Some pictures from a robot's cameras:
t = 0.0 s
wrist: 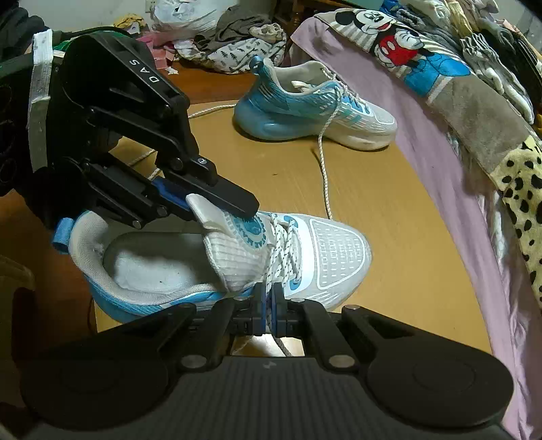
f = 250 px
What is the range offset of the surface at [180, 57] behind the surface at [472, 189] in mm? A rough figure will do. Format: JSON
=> {"value_mm": 658}
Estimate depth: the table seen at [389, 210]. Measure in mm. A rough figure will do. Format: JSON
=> {"value_mm": 341}
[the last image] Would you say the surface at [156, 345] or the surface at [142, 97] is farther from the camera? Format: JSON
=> {"value": "surface at [142, 97]"}
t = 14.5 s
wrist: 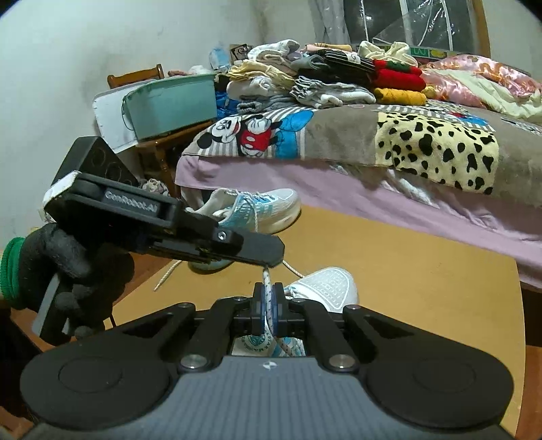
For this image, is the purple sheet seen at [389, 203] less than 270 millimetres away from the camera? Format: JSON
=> {"value": false}
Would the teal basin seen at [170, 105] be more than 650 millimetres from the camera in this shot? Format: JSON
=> {"value": true}
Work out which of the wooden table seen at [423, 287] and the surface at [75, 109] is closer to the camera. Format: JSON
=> {"value": "wooden table seen at [423, 287]"}
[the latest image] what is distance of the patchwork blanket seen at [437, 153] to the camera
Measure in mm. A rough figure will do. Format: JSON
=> {"value_mm": 426}
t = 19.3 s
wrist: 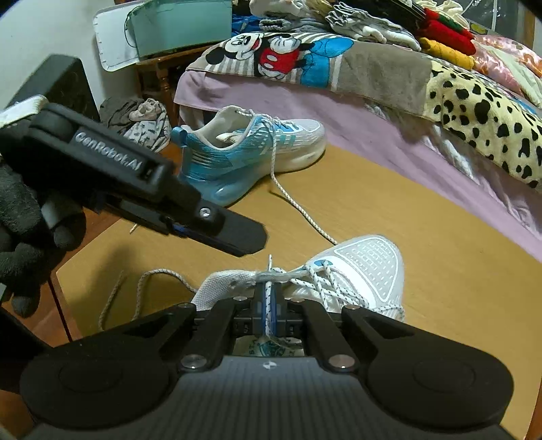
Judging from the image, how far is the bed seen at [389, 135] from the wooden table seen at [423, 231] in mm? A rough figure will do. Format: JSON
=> {"value_mm": 220}
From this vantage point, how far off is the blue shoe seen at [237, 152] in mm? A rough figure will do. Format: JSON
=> {"value_mm": 298}
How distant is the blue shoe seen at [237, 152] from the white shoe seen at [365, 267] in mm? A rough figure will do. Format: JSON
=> {"value_mm": 200}
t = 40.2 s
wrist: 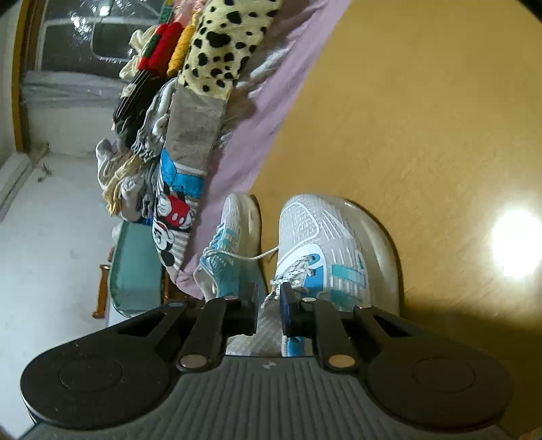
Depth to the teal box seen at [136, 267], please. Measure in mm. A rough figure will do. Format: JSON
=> {"value_mm": 1243}
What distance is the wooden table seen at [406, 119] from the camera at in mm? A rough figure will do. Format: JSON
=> {"value_mm": 188}
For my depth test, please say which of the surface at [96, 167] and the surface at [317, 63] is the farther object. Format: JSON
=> {"value": "surface at [96, 167]"}
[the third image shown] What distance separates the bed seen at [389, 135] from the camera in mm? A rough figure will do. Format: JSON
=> {"value_mm": 425}
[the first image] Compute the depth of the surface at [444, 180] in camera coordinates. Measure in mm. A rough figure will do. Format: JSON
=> {"value_mm": 384}
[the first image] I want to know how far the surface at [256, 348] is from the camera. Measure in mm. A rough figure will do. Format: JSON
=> {"value_mm": 222}
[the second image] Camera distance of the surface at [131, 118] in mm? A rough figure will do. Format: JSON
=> {"value_mm": 1219}
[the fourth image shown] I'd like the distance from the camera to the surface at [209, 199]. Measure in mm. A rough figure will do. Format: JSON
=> {"value_mm": 624}
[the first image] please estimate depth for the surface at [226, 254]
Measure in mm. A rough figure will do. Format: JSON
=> {"value_mm": 125}
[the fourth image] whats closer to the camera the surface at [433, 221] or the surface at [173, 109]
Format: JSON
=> {"value": "surface at [433, 221]"}
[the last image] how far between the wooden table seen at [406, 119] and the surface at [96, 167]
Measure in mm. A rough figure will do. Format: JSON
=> {"value_mm": 2843}
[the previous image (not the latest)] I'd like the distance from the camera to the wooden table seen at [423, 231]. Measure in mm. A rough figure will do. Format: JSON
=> {"value_mm": 307}
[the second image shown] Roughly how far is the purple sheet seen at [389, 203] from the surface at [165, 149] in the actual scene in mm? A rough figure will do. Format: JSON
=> {"value_mm": 1155}
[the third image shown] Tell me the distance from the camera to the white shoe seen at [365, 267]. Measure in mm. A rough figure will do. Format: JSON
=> {"value_mm": 201}
